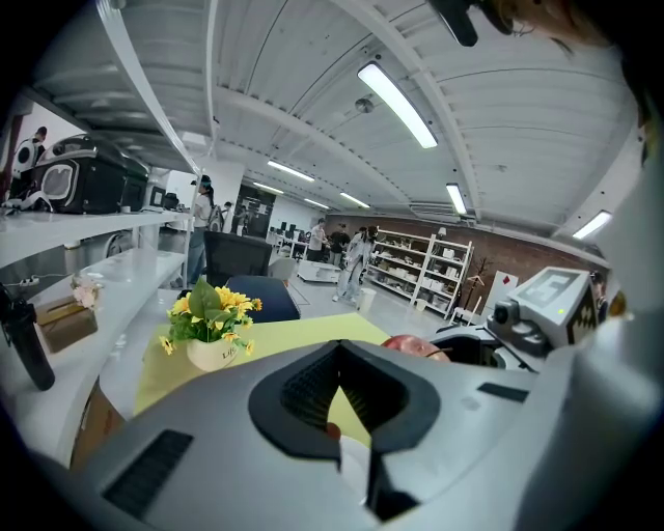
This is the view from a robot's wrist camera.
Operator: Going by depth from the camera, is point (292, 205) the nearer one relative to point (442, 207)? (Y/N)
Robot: N.
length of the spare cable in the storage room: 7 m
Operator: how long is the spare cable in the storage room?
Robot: the spare cable is 7 m long.
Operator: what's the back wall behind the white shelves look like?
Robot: it's a brownish-red wall that looks like brick.
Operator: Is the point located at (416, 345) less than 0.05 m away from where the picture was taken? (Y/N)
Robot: N.
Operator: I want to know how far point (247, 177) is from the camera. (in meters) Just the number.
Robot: 4.51
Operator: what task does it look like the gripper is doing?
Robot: maybe handling something on the table
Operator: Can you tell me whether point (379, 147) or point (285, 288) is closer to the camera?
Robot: point (285, 288)
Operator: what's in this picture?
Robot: a fisheye view from a gripper over a yellow-topped table with a pot of yellow flowers, in a big white-ceilinged room with shelves and people in the background.
